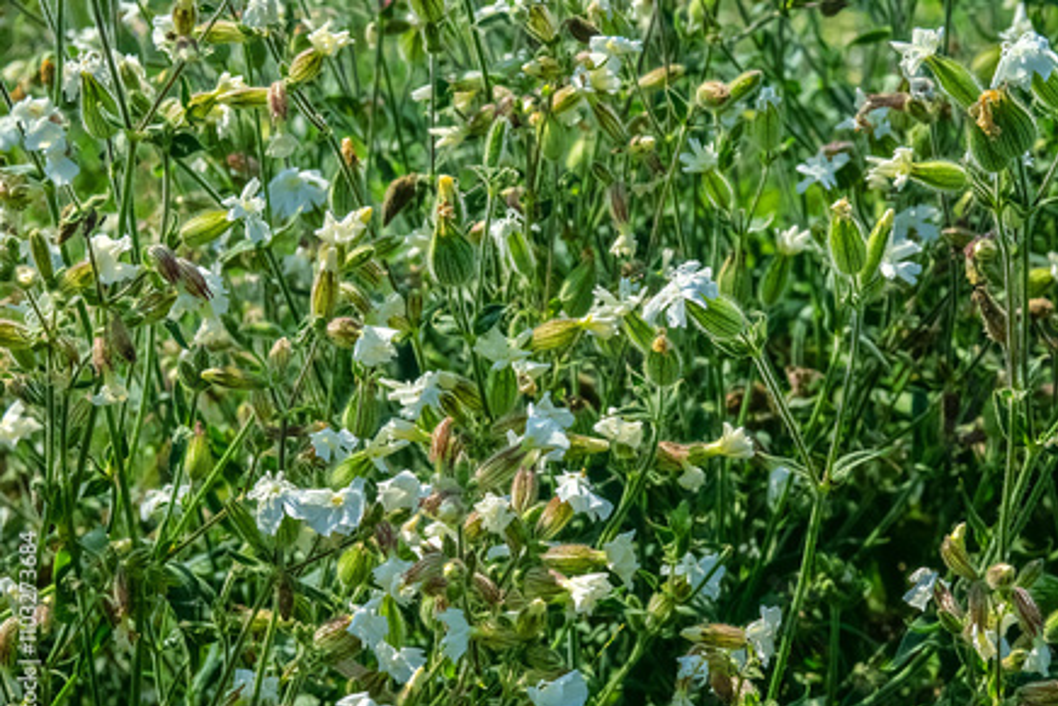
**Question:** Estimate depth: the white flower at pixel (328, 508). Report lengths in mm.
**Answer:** 565 mm.

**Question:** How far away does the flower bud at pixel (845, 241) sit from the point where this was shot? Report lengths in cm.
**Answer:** 62.2 cm.

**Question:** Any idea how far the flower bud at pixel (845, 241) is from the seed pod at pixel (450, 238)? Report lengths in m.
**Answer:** 0.110 m.

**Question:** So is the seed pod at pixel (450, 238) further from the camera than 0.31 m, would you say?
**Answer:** Yep.

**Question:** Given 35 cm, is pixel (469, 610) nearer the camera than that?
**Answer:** Nope.

